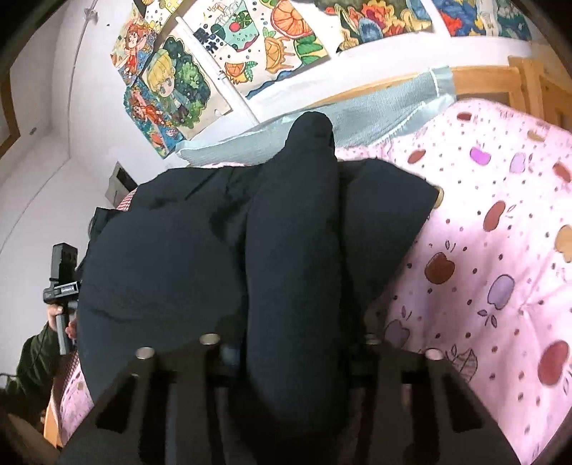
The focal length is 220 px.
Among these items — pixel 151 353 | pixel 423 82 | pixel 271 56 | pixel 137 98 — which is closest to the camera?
pixel 151 353

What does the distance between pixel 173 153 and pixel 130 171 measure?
0.553 meters

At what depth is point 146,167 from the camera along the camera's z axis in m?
0.933

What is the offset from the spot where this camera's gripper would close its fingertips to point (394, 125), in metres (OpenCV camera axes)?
(0.142, -0.193, 0.114)

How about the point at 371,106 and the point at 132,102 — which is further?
the point at 132,102

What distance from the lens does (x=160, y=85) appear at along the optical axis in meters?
0.520

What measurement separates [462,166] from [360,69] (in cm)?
40.6

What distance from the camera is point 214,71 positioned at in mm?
452

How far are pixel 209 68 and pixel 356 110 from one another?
0.442 metres

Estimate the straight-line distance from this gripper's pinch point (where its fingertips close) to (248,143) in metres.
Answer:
0.426

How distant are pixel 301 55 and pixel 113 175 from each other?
133.5 centimetres

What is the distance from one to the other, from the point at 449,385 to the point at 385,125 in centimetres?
30.9

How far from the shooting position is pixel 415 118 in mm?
207

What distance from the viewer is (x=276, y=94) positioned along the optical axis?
0.469 metres

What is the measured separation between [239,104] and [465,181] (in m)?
0.600

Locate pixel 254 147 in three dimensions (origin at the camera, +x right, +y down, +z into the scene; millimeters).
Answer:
(-73, -203, 447)

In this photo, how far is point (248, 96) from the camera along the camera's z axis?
493mm

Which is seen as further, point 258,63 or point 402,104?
point 258,63

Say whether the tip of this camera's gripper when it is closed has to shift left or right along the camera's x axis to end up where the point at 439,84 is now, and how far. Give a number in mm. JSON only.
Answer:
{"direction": "right", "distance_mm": 238}

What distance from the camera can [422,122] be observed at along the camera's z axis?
0.641 feet

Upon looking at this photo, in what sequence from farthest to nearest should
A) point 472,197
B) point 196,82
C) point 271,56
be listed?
point 196,82 → point 271,56 → point 472,197

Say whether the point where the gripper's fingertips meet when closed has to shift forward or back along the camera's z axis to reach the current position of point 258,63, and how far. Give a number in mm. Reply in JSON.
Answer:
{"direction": "forward", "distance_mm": 279}

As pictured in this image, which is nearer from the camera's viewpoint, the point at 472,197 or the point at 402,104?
the point at 472,197

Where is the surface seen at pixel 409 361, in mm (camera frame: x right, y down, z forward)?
(46, 45, 65)

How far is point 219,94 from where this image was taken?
20.05 inches

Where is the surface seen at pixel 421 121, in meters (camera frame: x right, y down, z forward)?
(0.158, -0.142, 0.197)

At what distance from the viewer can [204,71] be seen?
45.4 centimetres
